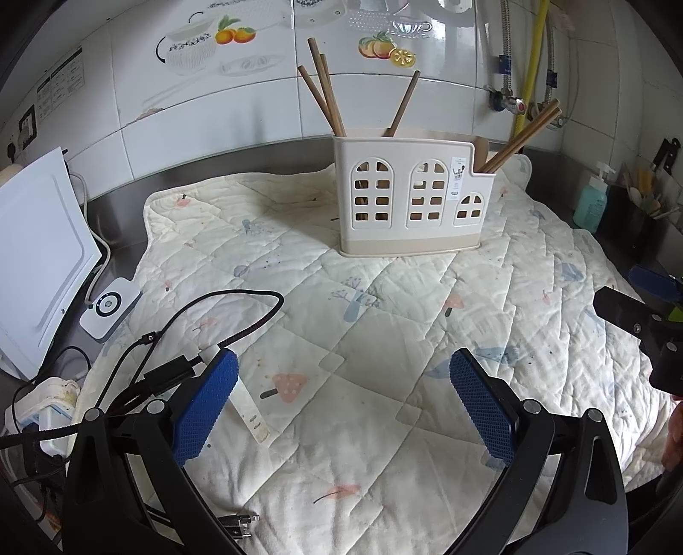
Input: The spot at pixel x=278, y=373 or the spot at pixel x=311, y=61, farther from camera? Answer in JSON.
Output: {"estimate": "spot at pixel x=311, y=61"}
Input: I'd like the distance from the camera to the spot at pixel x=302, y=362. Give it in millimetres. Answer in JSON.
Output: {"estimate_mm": 206}
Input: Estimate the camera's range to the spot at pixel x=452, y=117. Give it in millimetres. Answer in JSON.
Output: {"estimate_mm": 401}
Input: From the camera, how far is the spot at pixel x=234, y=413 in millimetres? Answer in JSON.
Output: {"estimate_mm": 169}
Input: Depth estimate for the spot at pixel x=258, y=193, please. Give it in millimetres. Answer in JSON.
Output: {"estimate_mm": 398}
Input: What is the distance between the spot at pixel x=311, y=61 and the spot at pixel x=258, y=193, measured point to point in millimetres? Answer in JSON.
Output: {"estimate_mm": 237}
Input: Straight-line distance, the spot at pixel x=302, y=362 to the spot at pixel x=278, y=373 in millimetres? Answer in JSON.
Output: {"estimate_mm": 22}
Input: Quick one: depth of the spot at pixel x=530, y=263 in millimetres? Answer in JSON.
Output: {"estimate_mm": 293}
